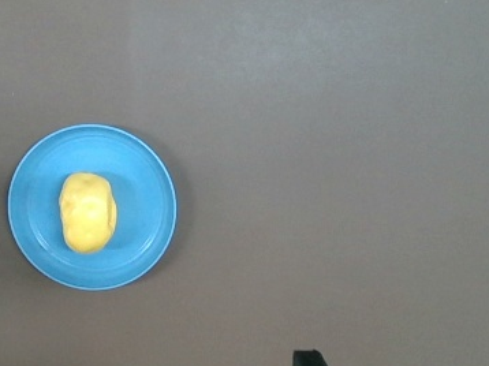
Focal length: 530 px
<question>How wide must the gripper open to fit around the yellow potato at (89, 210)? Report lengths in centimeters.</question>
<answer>Roughly 6 cm</answer>
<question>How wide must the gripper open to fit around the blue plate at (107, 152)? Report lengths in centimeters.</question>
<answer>Roughly 20 cm</answer>
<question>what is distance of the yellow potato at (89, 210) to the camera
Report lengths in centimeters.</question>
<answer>Roughly 58 cm</answer>
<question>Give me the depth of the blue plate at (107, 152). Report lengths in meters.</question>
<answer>Roughly 0.63 m</answer>
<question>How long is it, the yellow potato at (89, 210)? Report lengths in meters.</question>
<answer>Roughly 0.09 m</answer>
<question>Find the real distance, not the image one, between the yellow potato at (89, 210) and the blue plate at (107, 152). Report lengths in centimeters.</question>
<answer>Roughly 8 cm</answer>
